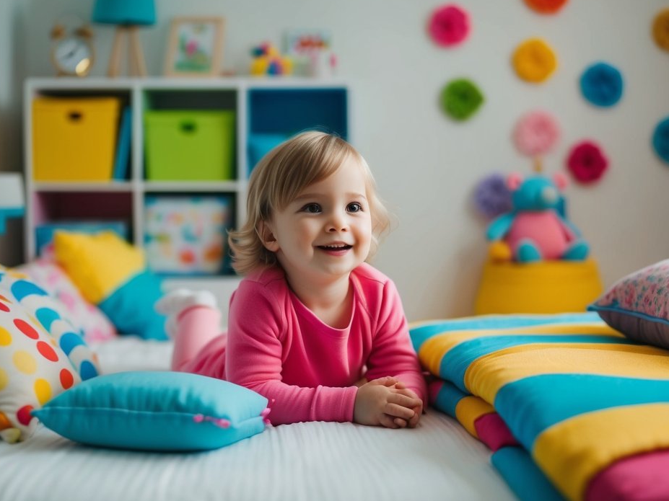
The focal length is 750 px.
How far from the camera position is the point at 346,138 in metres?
3.00

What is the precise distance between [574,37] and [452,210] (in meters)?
0.92

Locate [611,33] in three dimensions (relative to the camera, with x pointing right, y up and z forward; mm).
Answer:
(1212, 950, 3235)

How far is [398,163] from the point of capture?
3.26m

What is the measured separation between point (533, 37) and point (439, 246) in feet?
3.28

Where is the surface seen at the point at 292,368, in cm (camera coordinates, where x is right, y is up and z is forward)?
(-8, -22, 137)

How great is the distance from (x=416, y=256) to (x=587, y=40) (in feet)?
3.96

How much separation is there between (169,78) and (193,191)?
462mm

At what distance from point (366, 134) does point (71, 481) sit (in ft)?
8.14

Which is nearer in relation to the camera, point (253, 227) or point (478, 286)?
point (253, 227)

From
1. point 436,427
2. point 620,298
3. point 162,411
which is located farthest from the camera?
point 620,298

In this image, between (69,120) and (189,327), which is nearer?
(189,327)

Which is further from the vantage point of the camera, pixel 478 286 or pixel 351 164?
pixel 478 286

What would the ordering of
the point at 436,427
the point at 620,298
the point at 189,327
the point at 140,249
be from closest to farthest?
the point at 436,427, the point at 620,298, the point at 189,327, the point at 140,249

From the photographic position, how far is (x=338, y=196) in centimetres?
131

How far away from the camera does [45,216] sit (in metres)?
3.11

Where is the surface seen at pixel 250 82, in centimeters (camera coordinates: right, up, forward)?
(-33, 66, 292)

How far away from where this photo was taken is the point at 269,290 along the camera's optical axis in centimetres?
134

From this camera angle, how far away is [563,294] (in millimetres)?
2892

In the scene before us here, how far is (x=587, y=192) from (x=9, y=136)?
247 cm

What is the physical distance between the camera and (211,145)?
2.95 m

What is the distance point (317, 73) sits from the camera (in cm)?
299

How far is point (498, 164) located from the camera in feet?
10.7
